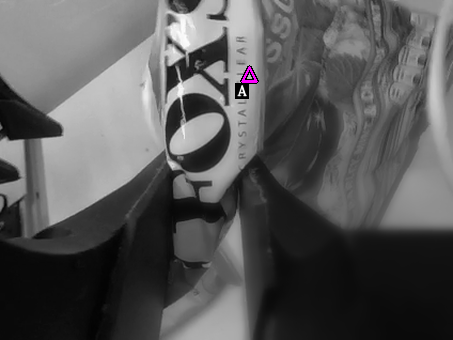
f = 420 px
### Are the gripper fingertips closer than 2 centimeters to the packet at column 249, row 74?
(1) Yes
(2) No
2

